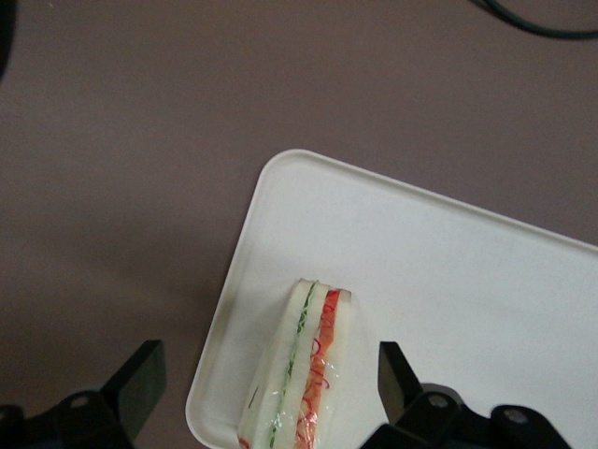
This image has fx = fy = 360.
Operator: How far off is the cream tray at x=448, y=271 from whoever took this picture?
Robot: I'd estimate 320 millimeters.
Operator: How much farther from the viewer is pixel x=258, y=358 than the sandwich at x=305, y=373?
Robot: Pixel x=258, y=358 sits 64 millimeters further back.
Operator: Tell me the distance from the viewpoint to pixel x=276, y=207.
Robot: 317 millimeters, roughly.
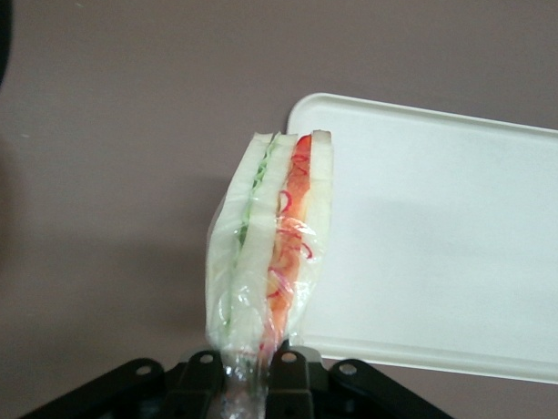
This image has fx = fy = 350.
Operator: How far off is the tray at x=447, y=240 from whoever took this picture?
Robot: I'd estimate 369 millimeters.
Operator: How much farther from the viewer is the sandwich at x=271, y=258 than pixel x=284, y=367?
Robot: The sandwich at x=271, y=258 sits 29 millimeters further back.
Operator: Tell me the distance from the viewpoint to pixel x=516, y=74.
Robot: 370 millimeters, roughly.
